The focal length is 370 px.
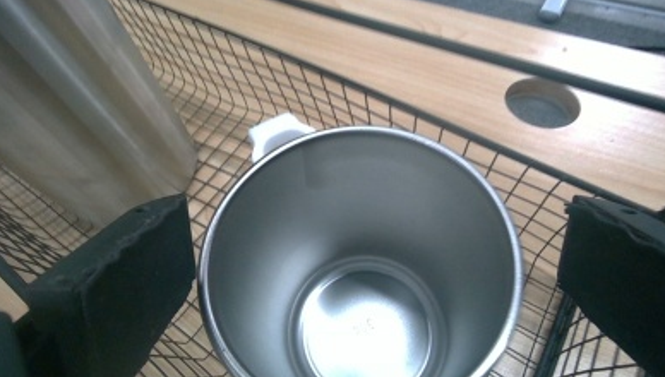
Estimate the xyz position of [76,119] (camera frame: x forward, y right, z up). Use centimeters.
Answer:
(17.3, -11.8, 3.2)

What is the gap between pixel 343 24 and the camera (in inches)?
13.14

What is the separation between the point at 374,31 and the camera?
0.33 metres

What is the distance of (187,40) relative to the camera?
1.117 ft

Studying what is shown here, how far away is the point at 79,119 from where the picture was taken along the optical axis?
174mm

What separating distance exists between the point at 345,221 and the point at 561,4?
1.56m

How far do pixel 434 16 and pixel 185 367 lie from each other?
325 mm

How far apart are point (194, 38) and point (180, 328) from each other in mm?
259

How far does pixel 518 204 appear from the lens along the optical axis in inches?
8.54

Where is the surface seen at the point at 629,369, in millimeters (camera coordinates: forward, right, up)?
(165, 135, -82)

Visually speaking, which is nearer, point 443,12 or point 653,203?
point 653,203

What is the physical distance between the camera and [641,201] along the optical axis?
20.9 centimetres

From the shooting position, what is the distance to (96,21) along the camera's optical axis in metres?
0.16

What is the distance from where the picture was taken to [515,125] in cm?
24.9

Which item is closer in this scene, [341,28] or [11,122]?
[11,122]

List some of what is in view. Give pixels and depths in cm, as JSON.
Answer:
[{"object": "cup", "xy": [365, 280], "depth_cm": 13.9}, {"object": "canister", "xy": [74, 108], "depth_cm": 17.0}]

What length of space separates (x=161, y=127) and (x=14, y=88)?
6.9 centimetres

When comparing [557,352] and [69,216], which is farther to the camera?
[69,216]
